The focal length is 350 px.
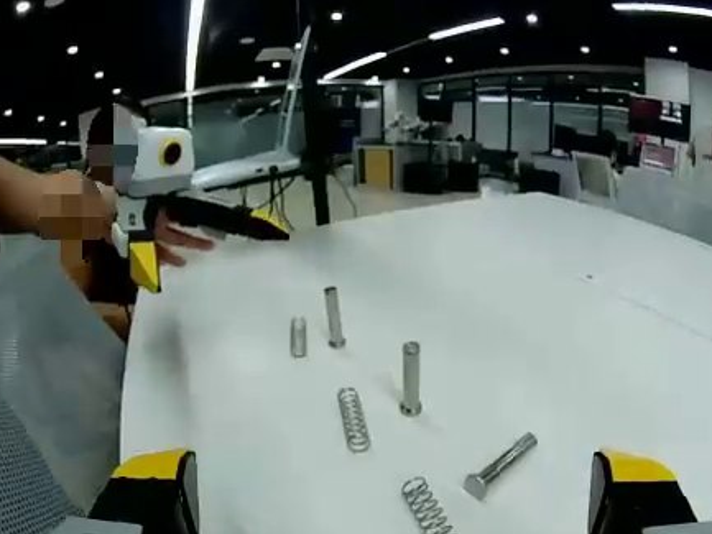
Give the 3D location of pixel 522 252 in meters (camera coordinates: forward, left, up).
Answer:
(0.549, -0.283, 0.031)

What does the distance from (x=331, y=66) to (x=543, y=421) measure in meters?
6.287

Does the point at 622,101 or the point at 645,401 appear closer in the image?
the point at 645,401

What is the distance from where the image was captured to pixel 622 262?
0.495 meters

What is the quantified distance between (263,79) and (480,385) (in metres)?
5.834

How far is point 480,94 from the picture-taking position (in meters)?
4.978

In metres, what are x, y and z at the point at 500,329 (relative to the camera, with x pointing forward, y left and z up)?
(0.332, -0.149, -0.062)

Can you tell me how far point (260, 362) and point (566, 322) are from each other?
325mm

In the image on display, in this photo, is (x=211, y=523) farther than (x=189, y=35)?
No

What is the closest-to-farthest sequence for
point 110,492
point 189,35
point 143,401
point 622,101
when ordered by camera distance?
1. point 110,492
2. point 143,401
3. point 622,101
4. point 189,35

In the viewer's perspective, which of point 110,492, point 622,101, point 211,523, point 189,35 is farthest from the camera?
point 189,35

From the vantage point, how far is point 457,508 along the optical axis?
0.156 meters

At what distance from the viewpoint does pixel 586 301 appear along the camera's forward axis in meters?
0.373

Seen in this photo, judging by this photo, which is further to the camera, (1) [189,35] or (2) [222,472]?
(1) [189,35]

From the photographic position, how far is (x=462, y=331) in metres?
0.335

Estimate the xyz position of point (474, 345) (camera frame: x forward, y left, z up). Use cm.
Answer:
(31.0, -11.2, -7.4)

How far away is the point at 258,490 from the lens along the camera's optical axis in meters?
0.177

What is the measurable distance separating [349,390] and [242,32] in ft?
18.473

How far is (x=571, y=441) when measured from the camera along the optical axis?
0.185 meters

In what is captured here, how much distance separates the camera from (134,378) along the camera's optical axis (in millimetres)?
288

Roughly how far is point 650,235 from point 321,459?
0.947m

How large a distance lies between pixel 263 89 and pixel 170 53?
1.779 metres

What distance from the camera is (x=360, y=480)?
0.183 meters
